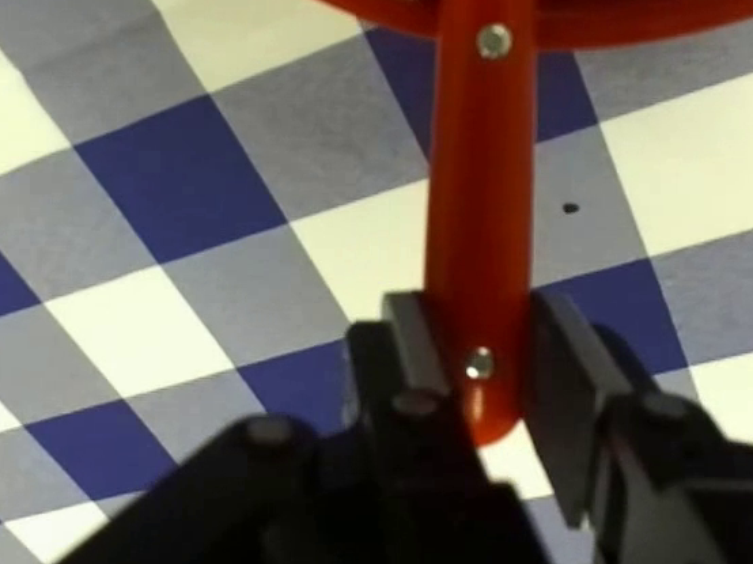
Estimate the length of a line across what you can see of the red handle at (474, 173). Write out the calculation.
Real span ≈ 1.6 cm
Edge pixels: (431, 172), (532, 176)
Span in the image = √((532 - 431)² + (176 - 172)²) = 101 px
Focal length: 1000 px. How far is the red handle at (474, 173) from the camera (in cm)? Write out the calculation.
Depth = focal length · real span / span in the image = 1000 · 1.6 / 101 = 15.8 cm
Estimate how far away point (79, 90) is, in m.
0.248
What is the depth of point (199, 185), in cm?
26.3
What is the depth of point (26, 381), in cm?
32.2
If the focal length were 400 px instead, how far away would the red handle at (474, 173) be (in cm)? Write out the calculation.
Depth = focal length · real span / span in the image = 400 · 1.6 / 101 = 6.3 cm
